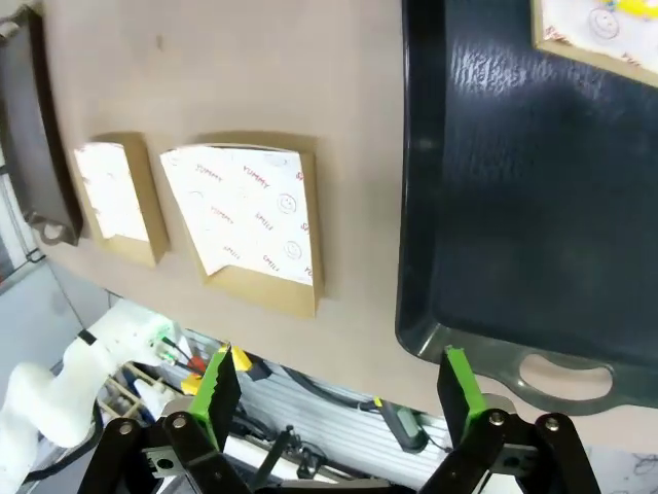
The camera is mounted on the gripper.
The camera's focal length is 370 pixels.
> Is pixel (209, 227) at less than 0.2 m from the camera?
No
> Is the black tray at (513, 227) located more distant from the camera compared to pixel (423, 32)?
Yes
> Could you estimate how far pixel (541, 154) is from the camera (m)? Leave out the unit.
0.188
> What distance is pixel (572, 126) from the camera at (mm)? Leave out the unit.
171
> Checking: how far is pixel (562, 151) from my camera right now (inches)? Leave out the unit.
7.1
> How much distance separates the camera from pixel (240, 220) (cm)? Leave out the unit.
32.8
